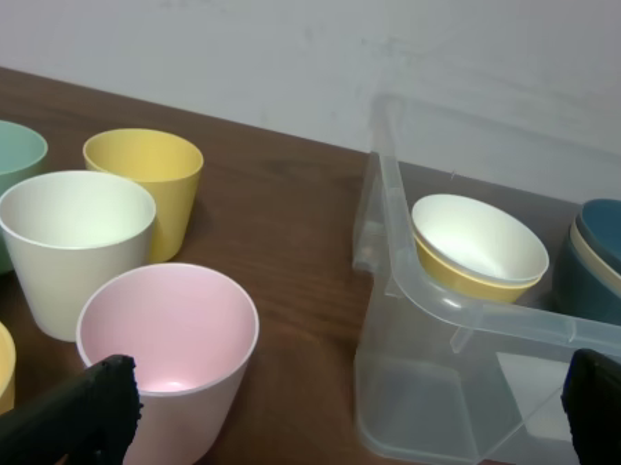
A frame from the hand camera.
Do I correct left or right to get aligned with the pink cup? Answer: left
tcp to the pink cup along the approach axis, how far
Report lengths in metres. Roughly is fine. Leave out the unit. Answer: 0.12
